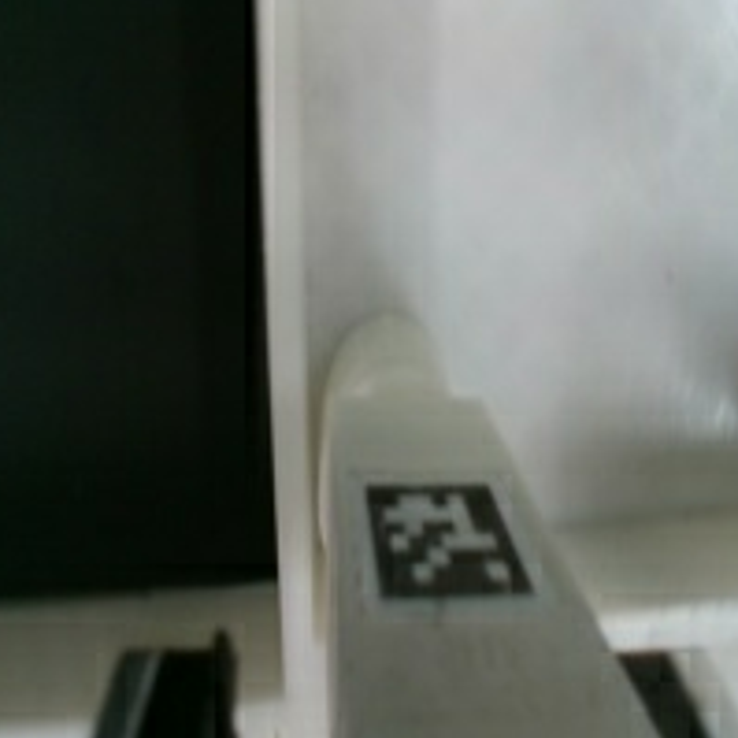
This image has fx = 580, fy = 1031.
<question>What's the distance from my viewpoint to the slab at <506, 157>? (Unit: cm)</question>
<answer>Roughly 14.2 centimetres.</answer>
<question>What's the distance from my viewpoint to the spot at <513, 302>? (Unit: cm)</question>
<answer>Roughly 14.8 centimetres.</answer>
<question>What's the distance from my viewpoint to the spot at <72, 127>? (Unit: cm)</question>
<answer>Roughly 13.7 centimetres.</answer>
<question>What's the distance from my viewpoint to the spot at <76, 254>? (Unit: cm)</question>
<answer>Roughly 14.1 centimetres.</answer>
